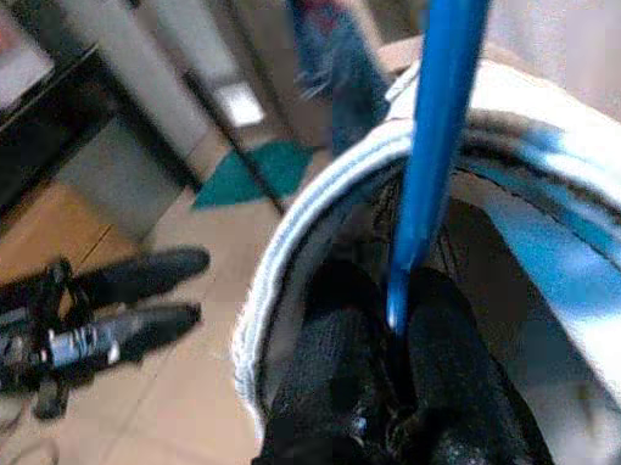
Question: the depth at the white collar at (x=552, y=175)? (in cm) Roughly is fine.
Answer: around 7 centimeters

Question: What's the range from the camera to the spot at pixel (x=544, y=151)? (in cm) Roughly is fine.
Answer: around 7 centimeters

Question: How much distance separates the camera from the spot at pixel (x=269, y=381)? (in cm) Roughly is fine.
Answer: around 9 centimeters

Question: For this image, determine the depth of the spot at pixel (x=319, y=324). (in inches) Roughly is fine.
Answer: around 3 inches

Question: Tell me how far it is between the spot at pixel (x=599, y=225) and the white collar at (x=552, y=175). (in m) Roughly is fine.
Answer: around 0.01 meters

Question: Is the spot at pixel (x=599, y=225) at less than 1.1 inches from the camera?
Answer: nope

